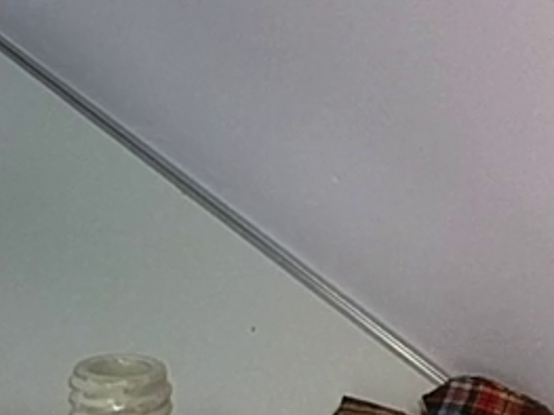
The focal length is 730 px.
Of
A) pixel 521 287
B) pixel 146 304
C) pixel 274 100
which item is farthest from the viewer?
pixel 274 100

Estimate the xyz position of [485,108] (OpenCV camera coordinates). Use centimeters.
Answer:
(19.1, -8.6, 63.9)

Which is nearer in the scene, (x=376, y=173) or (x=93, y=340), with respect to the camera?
(x=93, y=340)

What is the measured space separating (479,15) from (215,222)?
33.7cm

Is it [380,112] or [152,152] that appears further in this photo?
[152,152]

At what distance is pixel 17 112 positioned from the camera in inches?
30.21

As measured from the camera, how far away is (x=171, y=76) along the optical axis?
0.80 m

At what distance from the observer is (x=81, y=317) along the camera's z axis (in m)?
0.58

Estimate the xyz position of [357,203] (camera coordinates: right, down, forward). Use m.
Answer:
(0.081, -0.004, 0.733)

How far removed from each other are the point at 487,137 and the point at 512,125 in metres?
0.03

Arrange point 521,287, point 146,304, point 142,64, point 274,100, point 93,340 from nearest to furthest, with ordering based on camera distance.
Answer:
1. point 93,340
2. point 146,304
3. point 521,287
4. point 274,100
5. point 142,64

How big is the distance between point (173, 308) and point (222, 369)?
7.4 centimetres

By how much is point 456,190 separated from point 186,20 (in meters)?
0.34

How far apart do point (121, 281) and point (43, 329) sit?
100mm

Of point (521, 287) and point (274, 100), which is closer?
point (521, 287)

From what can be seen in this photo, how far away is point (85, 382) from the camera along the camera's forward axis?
0.08 m

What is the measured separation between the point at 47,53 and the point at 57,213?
31.3 cm

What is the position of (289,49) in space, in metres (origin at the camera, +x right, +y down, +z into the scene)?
(0.015, -0.157, 0.716)

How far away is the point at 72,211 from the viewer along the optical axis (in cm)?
67.7

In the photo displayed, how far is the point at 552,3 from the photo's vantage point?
58.0 cm

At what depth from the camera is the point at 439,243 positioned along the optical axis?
0.70 m

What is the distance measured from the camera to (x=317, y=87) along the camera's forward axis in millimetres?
716

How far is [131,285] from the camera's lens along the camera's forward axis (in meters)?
0.63
